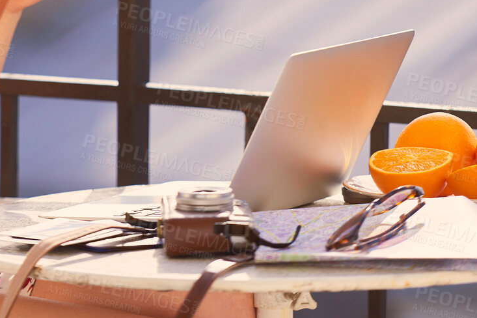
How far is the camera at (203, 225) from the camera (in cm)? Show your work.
Edge pixels: (161, 221), (253, 221)
True size ≈ 7.8 cm
Apparent size = 253 − 161 = 92 px
Focal length ≈ 3160 px
Depth = focal length × true size ÷ apparent size = 3160 × 7.8 ÷ 92 = 267.9 cm
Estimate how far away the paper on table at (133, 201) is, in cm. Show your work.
Edge pixels: (55, 209), (229, 188)
True size ≈ 15.8 cm
Apparent size = √((229 − 55)² + (209 − 188)²) = 175 px
Depth = focal length × true size ÷ apparent size = 3160 × 15.8 ÷ 175 = 285.3 cm
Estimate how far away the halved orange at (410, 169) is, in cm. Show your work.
Edge pixels: (368, 162), (451, 169)
True size ≈ 7.5 cm
Apparent size = √((451 − 368)² + (169 − 162)²) = 83 px
Depth = focal length × true size ÷ apparent size = 3160 × 7.5 ÷ 83 = 285.5 cm
